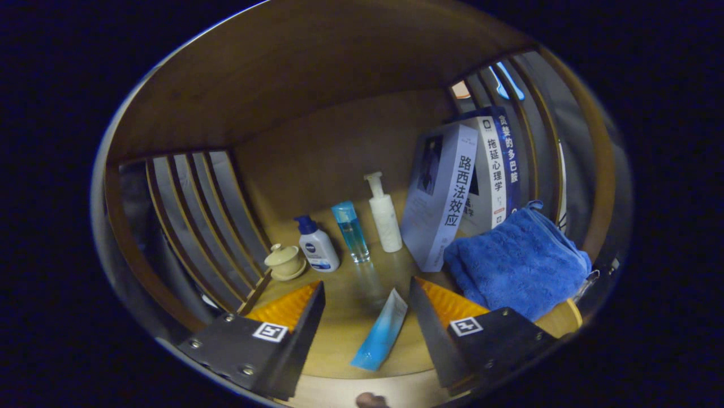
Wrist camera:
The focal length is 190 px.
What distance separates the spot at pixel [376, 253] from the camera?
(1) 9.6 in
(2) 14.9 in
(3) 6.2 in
(2) 14.9 in

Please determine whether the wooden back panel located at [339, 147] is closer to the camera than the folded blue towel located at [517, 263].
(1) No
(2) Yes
(1) No

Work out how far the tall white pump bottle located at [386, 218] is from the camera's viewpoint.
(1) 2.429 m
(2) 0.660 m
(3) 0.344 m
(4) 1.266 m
(3) 0.344 m

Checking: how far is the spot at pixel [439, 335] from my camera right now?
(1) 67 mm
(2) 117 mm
(1) 67 mm

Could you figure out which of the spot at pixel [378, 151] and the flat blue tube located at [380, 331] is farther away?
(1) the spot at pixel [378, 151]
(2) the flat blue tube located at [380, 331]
(1) the spot at pixel [378, 151]

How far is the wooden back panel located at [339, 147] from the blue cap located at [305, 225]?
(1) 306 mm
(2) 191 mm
(2) 191 mm

